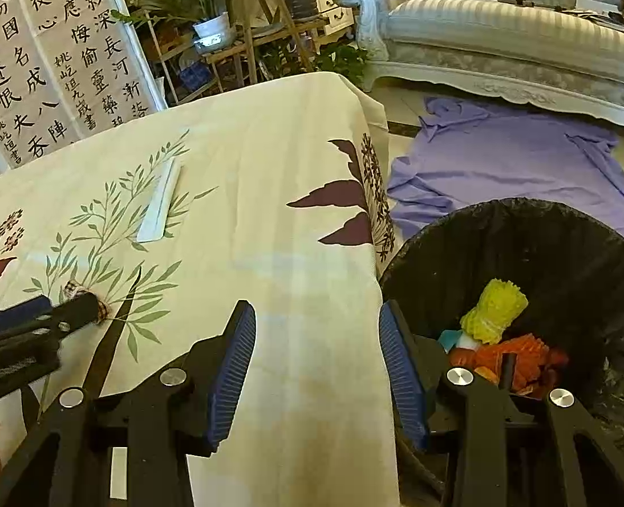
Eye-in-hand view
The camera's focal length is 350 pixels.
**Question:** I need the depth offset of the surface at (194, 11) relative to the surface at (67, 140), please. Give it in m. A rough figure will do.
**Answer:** 0.23

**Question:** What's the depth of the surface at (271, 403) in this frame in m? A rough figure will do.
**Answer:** 0.15

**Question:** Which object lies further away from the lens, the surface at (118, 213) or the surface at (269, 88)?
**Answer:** surface at (269, 88)

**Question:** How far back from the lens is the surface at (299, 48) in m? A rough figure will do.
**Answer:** 1.32

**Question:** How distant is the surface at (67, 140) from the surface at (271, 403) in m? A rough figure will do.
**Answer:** 1.23

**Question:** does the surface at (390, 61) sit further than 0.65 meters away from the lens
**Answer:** yep

